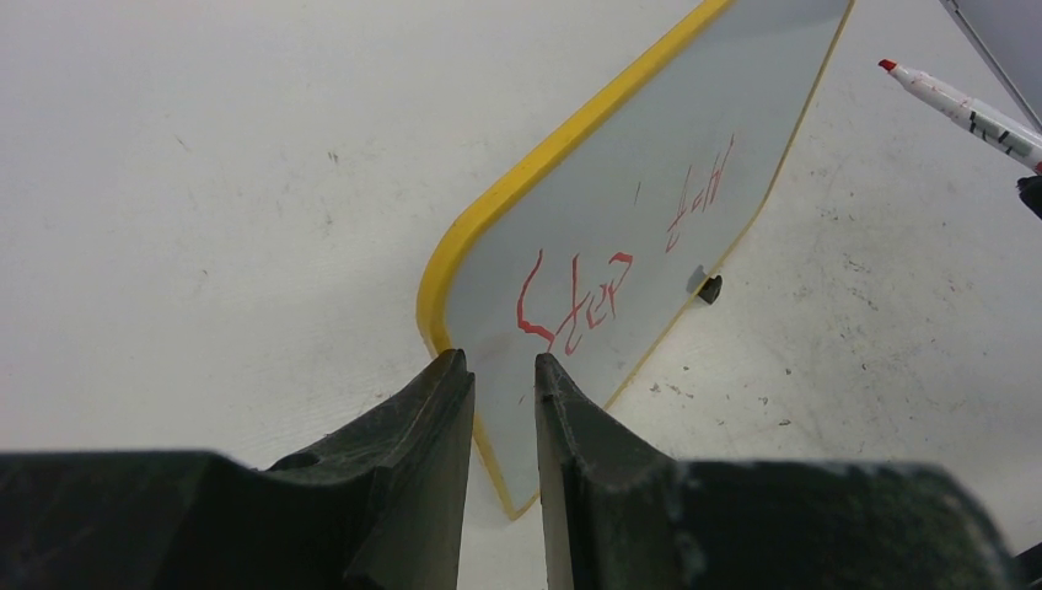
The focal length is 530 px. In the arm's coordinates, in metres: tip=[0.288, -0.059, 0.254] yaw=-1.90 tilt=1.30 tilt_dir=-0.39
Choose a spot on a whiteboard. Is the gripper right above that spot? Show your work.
Whiteboard: pixel (573, 261)
Spot straight below the gripper: (442, 461)
Offset right in the image: about 0.029 m
Offset up in the image: about 0.045 m
Image right, in the arm's axes = (cos(yaw), sin(yaw)) = (cos(-1.90), sin(-1.90)) = (-0.323, -0.946)
Image up, in the arm's axes = (-sin(yaw), cos(yaw)) = (0.946, -0.323)
Move = offset right * image right + offset up * image up = 0.029 * (-0.323, -0.946) + 0.045 * (0.946, -0.323) = (0.033, -0.042) m
New position = tip + move = (0.288, -0.059) + (0.033, -0.042) = (0.321, -0.101) m
Length of the move = sqrt(0.033^2 + (-0.042)^2) = 0.053 m
Lined up (within 0.02 m)? 0.053 >= 0.02, so no
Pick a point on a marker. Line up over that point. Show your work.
Marker: pixel (978, 117)
Spot straight below the gripper: (442, 461)
Offset right in the image: about 0.176 m
Offset up in the image: about 0.099 m
Image right, in the arm's axes = (cos(yaw), sin(yaw)) = (cos(-1.90), sin(-1.90)) = (-0.323, -0.946)
Image up, in the arm's axes = (-sin(yaw), cos(yaw)) = (0.946, -0.323)
Move = offset right * image right + offset up * image up = 0.176 * (-0.323, -0.946) + 0.099 * (0.946, -0.323) = (0.037, -0.198) m
New position = tip + move = (0.288, -0.059) + (0.037, -0.198) = (0.325, -0.257) m
Length of the move = sqrt(0.037^2 + (-0.198)^2) = 0.201 m
Lined up already (within 0.02 m)? 0.201 >= 0.02, so no
